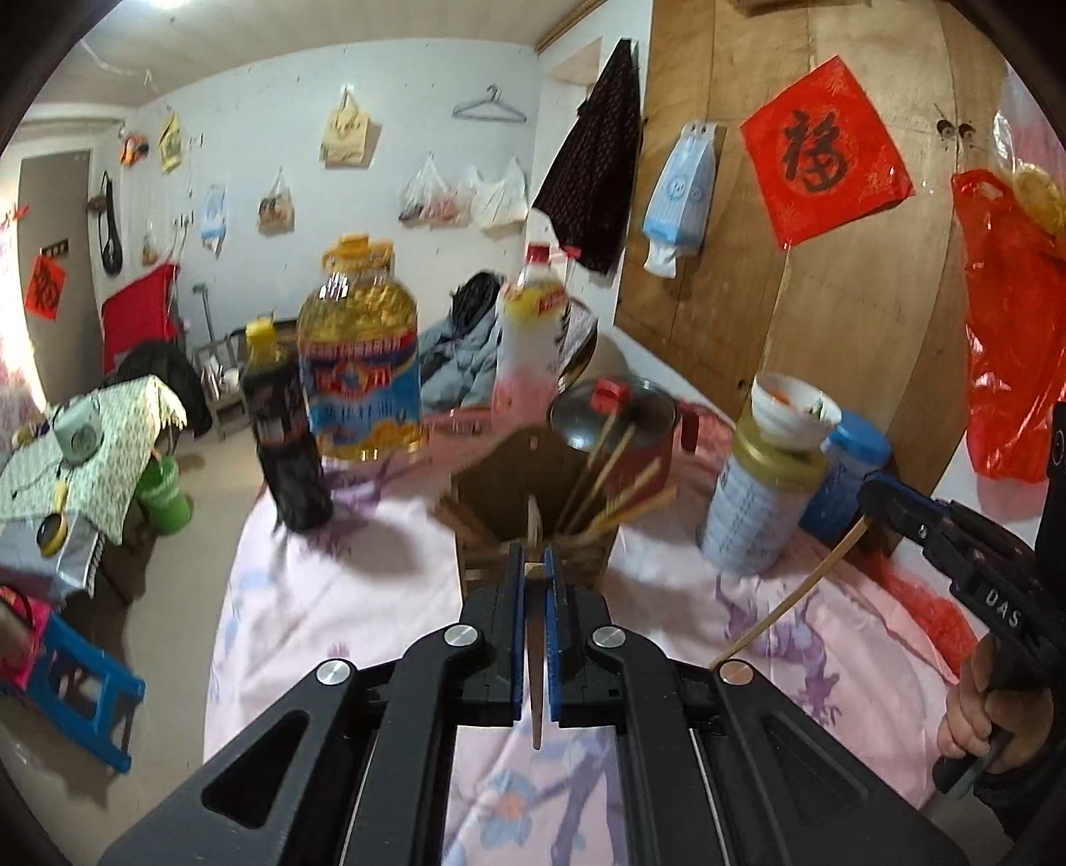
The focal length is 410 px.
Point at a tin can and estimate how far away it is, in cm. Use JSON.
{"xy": [764, 491], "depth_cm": 40.7}
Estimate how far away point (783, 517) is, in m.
0.415
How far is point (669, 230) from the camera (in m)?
0.832
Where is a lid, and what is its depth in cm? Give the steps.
Position in the image: (579, 413)
Endpoints: (548, 416), (676, 410)
Apparent size = √((676 − 548)² + (416 − 410)²) = 128 px
Real size ≈ 16.7 cm
Distance from the camera = focal length × real size / apparent size = 410 × 16.7 / 128 = 53.5 cm
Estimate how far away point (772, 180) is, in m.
0.578
